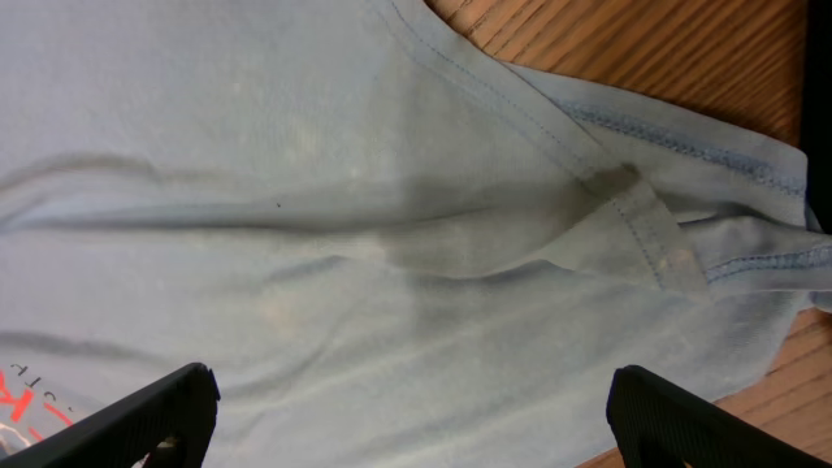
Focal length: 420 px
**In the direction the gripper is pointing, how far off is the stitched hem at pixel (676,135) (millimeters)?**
83

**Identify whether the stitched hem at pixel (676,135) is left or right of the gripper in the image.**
right

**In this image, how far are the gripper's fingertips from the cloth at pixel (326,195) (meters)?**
0.123

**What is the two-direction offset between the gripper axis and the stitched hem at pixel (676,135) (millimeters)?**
97 right, 40 up

